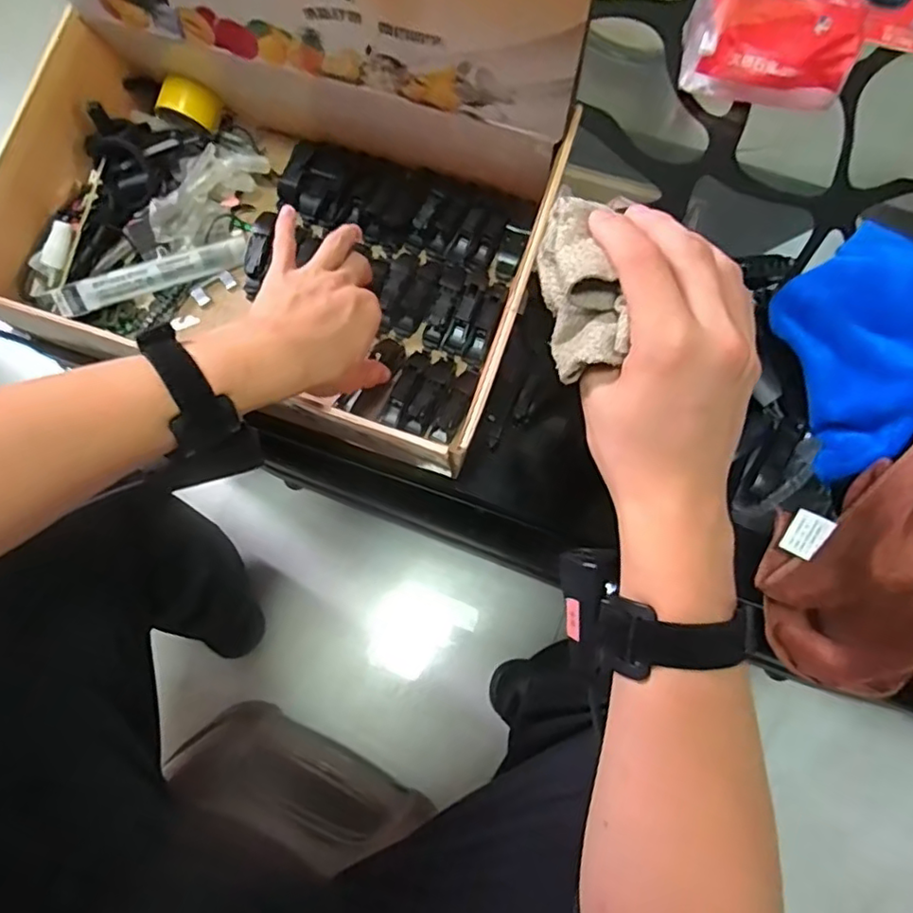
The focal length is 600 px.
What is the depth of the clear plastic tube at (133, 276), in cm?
51.3
